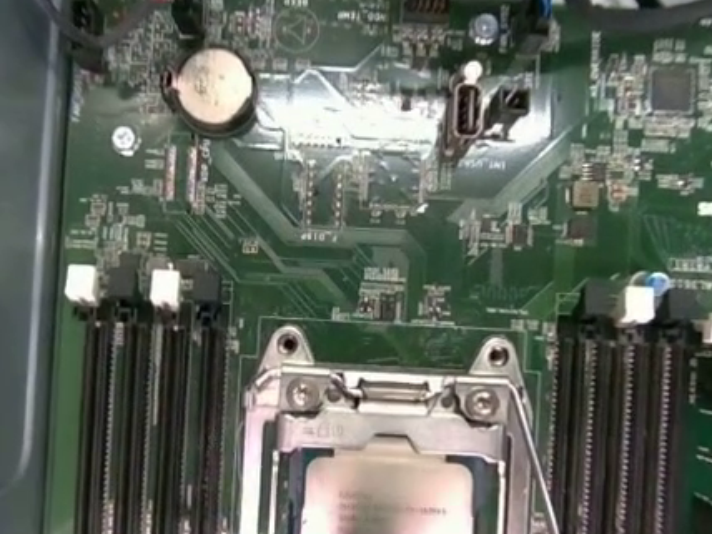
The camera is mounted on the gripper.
Question: Tell me how far into the scene the socket located at [380, 395] sits, measured from the camera. [cm] Round it.
Answer: 17 cm

Question: Range to the cpu located at [386, 503] in cm? Round it.
Answer: 16 cm

Question: Report the depth value at the point at [311, 328]. [cm] Round it.
Answer: 18 cm

